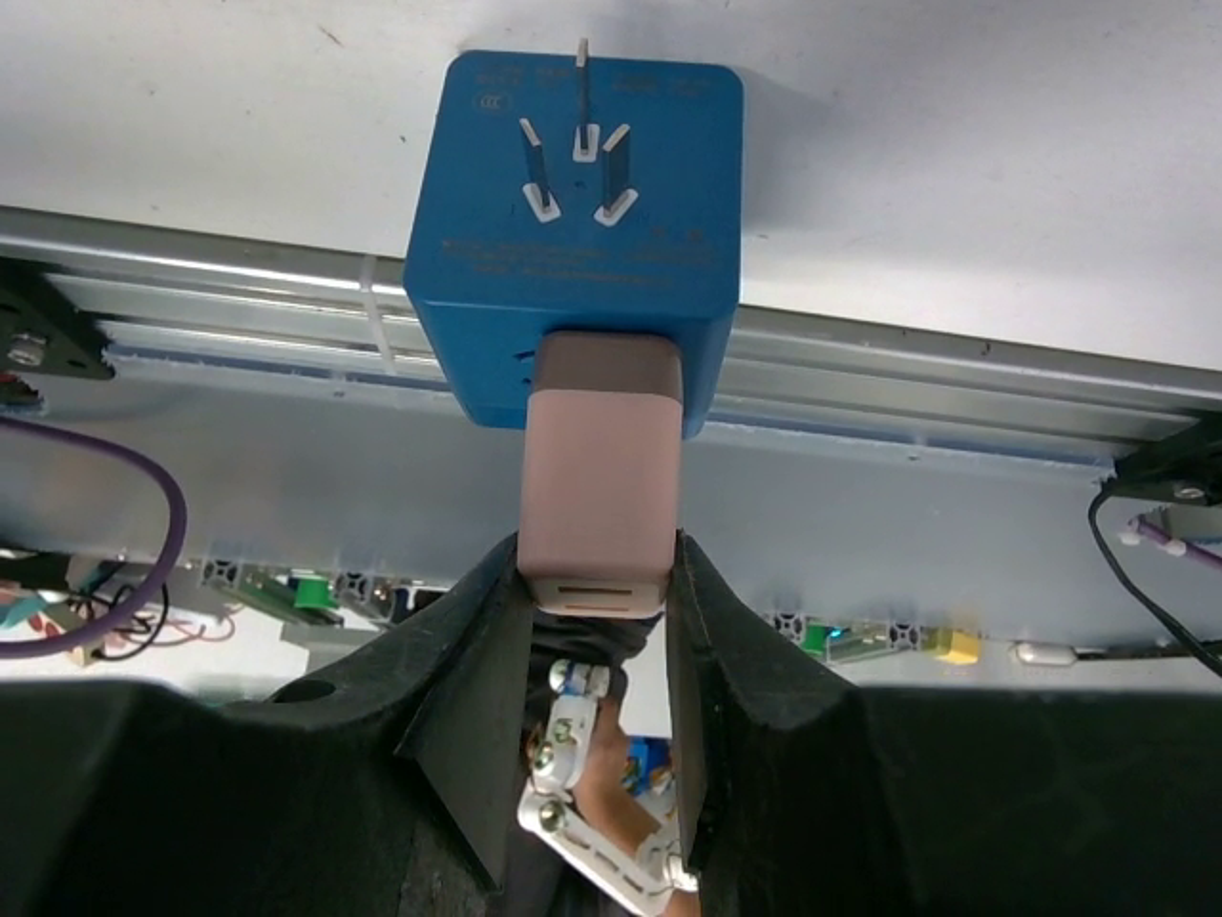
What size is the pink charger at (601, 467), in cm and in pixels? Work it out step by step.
Real size ≈ 5.3 cm
Edge pixels: (591, 616), (611, 332)
Size in the image = √((611 - 591)² + (616 - 332)²) = 285 px
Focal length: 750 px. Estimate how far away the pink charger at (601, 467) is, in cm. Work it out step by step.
Distance from the camera = focal length × real size / size in the image = 750 × 5.3 / 285 = 13.9 cm
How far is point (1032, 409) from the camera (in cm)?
27.7
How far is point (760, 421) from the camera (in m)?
0.304
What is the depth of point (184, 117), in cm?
16.9
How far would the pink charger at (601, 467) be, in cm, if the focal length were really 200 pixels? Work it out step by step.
Distance from the camera = focal length × real size / size in the image = 200 × 5.3 / 285 = 3.7 cm
